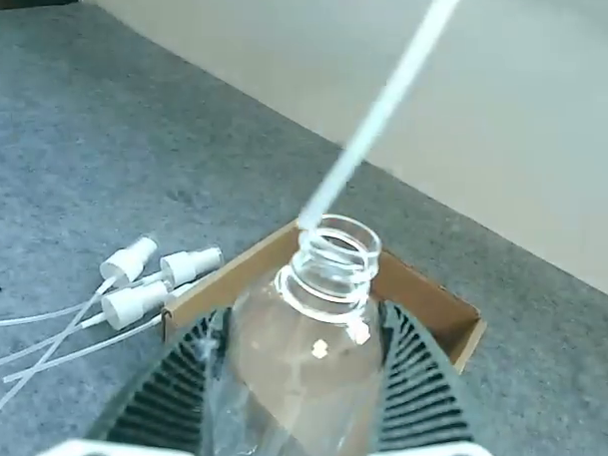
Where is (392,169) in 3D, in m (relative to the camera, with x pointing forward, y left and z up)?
(0.499, -0.099, 0.066)

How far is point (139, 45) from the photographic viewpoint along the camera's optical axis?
602 millimetres

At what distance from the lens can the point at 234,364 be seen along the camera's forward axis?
0.356 ft

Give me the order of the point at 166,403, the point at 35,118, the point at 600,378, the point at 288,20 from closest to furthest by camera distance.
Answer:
the point at 166,403
the point at 600,378
the point at 35,118
the point at 288,20

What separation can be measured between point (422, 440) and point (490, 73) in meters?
0.398

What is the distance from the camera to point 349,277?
0.104 metres

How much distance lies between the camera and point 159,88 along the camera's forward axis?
53.0 centimetres

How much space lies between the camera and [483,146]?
434 millimetres

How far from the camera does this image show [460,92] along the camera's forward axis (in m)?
0.425

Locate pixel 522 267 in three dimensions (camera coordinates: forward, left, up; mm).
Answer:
(426, -210, -38)

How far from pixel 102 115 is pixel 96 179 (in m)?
0.106

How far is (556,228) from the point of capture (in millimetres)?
427

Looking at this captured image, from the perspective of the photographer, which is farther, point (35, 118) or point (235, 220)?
point (35, 118)

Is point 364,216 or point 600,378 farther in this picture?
point 364,216

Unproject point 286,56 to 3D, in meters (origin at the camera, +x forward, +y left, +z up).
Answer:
(0.516, 0.020, 0.196)

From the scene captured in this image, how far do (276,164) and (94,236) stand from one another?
193mm

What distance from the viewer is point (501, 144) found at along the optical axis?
0.424 meters

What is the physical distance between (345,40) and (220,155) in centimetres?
17.7

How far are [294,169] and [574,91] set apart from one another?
10.28 inches

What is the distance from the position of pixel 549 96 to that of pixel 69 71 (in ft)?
1.626

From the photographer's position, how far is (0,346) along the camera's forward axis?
10.47 inches

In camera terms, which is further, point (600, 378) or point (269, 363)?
point (600, 378)

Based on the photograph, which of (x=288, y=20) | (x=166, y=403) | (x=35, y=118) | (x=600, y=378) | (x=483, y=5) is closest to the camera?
(x=166, y=403)
